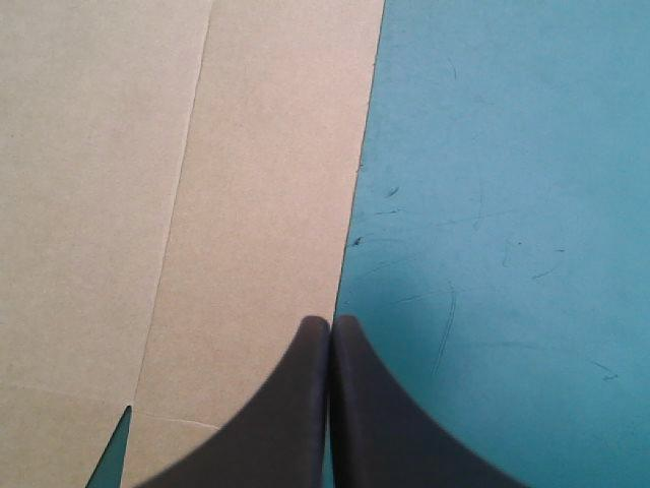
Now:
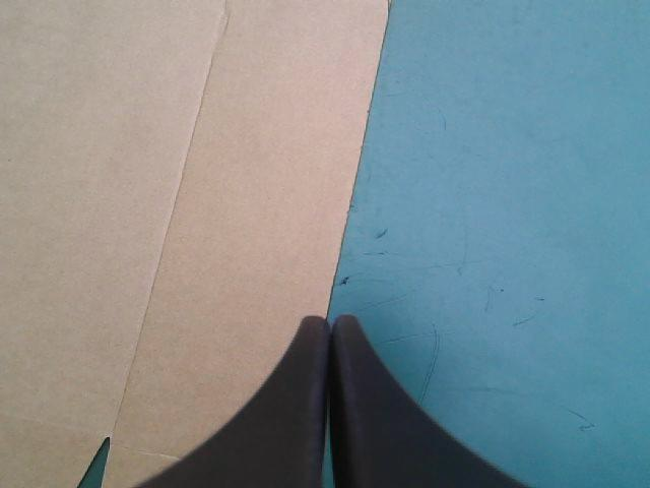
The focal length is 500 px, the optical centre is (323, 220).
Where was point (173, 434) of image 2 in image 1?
[193, 400]
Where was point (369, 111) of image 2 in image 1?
[374, 64]
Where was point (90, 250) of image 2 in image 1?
[100, 223]
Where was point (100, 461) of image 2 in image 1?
[123, 428]
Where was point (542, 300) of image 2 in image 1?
[563, 251]
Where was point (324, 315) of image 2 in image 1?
[337, 277]
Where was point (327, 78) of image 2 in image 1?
[329, 32]
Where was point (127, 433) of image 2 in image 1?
[148, 401]
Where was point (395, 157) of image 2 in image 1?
[404, 111]
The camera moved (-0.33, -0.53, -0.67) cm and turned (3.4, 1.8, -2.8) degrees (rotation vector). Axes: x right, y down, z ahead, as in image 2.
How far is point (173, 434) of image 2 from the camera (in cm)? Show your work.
In image 1: (193, 400)
Lens distortion: small
Corrected for the turn = (193, 400) rotated by (-3.4, -1.8, 2.8) degrees = (163, 429)
Shift in x = 163 − 173 = -10 px
Pixels from centre = 163 − 323 = -160 px
Depth = (focal length × move right − pixels from centre × move ahead) / shift = (500 × (-0.33) − (-160) × (-0.67)) / (-10) = (-165 − 107.2) / (-10) = -272.2 / (-10) = 27.2 cm
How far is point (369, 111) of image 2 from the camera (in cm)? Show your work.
In image 1: (374, 64)
Lens distortion: small
Corrected for the turn = (374, 64) rotated by (-3.4, -1.8, 2.8) degrees = (364, 99)
Shift in y = 99 − 111 = -12 px
Pixels from centre = 99 − 220 = -121 px
Depth = (focal length × move down − pixels from centre × move ahead) / shift = (500 × (-0.53) − (-121) × (-0.67)) / (-12) = (-265 − 81.07) / (-12) = -346.07 / (-12) = 28.8 cm
